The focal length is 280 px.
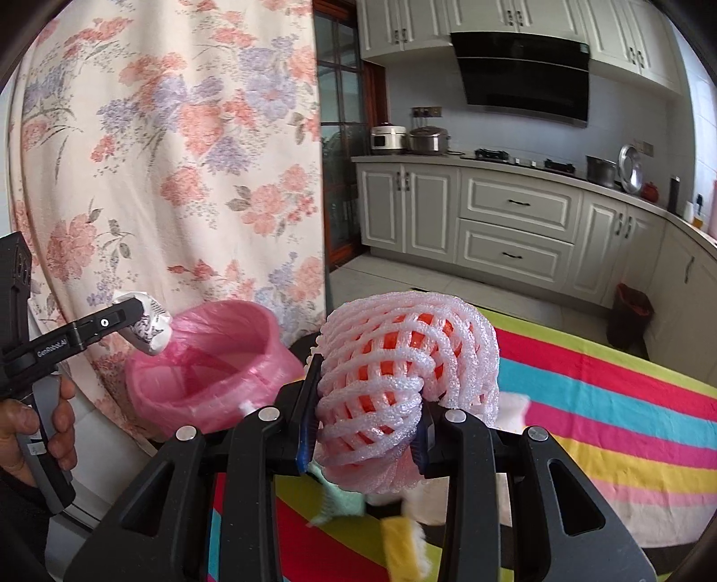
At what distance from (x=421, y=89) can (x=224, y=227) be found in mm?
2115

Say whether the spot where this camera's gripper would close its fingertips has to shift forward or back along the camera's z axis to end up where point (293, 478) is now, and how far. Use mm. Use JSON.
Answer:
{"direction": "forward", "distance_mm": 119}

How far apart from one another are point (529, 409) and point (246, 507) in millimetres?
357

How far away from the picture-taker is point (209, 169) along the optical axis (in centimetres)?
41.4

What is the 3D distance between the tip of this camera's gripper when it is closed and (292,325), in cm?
60.4

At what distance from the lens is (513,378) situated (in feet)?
1.096

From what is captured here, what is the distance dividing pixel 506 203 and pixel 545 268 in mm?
449

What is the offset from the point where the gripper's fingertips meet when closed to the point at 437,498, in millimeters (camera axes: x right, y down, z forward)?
(63, 132, 48)

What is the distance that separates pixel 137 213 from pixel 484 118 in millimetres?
2123

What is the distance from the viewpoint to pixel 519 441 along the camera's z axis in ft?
0.219

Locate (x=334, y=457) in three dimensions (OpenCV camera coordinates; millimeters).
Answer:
(-9, 57, 86)

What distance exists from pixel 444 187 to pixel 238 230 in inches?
54.93

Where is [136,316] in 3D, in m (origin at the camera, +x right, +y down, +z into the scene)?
(-0.173, 0.016, 0.162)

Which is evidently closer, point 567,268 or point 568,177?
point 568,177

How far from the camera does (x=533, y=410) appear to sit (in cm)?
28.1

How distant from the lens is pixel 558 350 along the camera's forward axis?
14.21 inches

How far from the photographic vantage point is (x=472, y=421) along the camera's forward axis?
7.3 centimetres

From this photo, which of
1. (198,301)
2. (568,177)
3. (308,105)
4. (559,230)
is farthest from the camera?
(559,230)

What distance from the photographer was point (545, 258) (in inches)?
53.03

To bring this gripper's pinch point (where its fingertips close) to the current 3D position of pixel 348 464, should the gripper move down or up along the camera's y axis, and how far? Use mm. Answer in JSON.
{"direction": "down", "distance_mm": 26}

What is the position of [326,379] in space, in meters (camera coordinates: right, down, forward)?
(-0.012, 0.031, 0.097)

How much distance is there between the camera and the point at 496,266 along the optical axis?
1574mm

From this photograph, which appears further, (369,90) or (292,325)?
(369,90)

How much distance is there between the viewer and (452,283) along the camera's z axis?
1.752 metres

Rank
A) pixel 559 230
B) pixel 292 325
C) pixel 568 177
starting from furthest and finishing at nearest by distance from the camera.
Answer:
1. pixel 559 230
2. pixel 568 177
3. pixel 292 325

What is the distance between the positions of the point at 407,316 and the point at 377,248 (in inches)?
81.50

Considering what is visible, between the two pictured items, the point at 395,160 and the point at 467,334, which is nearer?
the point at 467,334
